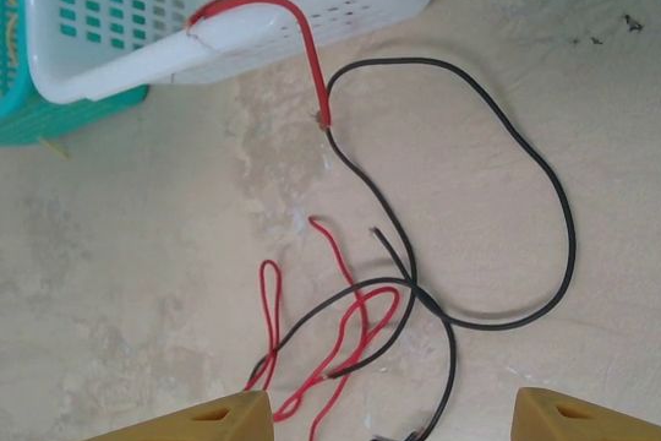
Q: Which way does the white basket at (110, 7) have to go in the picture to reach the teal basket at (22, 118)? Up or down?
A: down
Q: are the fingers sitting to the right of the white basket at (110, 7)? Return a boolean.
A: true
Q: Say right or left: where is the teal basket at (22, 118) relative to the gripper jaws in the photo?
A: left
